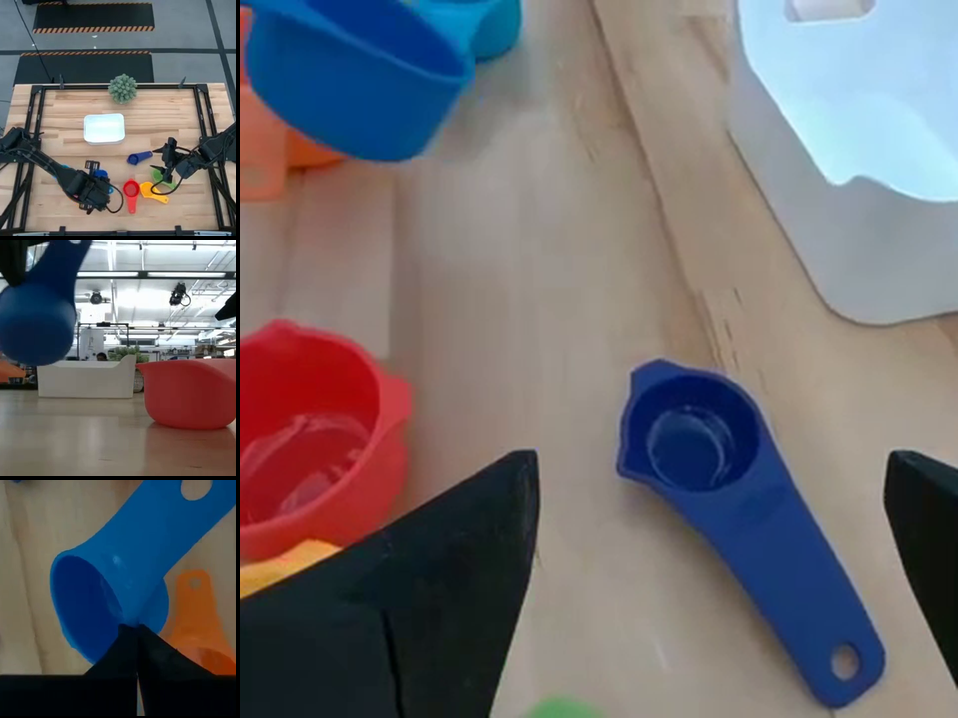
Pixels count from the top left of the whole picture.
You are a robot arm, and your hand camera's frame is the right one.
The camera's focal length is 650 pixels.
### If I'm the end effector, what's the offset to the dark-blue small plastic scoop near (731, 489) from my fingertips? A rough figure will do.
It needs 1 cm right, 7 cm down and 10 cm forward.

### I need the approach-axis distance from the fingertips to the red plastic cup near (256, 443). A rough figure will do.
12 cm more.

### State the lateral offset of the red plastic cup near (256, 443) with respect to the gripper tips. A rough figure will do.
16 cm left to line up with the red plastic cup near (256, 443).

